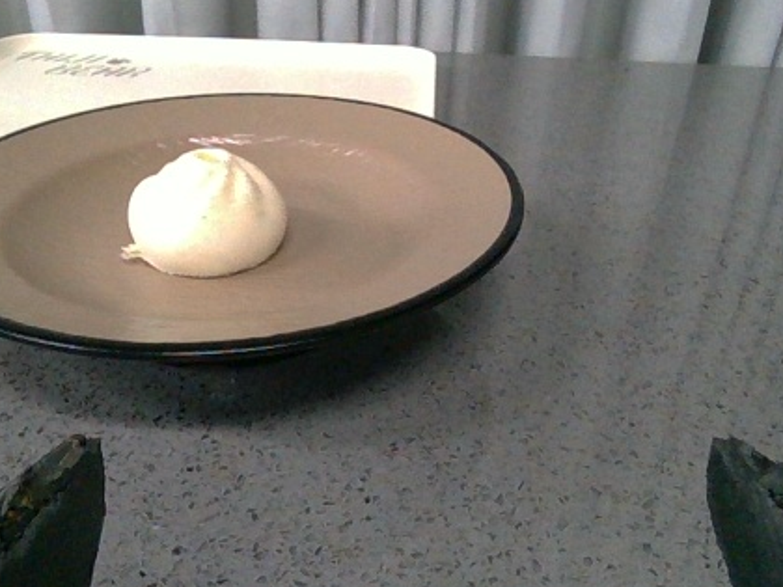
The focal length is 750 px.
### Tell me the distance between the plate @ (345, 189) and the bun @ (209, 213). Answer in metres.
Roughly 0.084 m.

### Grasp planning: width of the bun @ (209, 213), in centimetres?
Approximately 5.8 cm.

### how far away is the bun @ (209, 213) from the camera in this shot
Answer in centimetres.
Around 26.4 cm.

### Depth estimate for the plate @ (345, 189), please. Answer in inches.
13.0 in or so.

